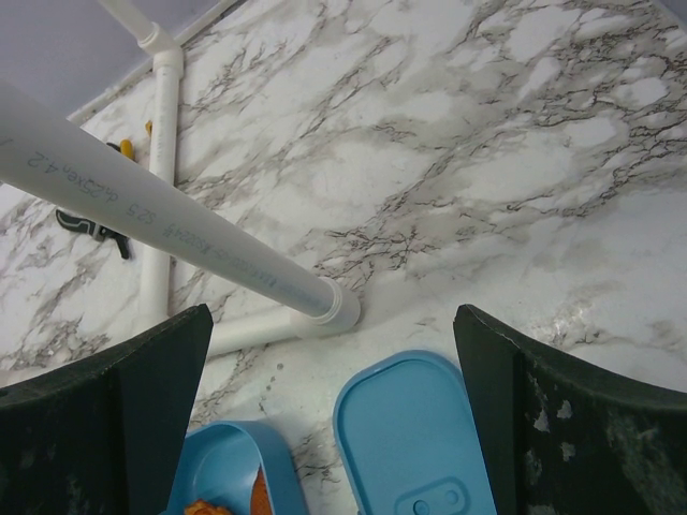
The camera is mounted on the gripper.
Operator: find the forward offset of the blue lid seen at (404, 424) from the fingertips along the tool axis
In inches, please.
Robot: 0.7 inches.
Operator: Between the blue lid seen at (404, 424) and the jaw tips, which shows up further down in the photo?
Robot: The blue lid seen at (404, 424).
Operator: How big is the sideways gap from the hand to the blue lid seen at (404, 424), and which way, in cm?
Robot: Right by 4.4 centimeters.
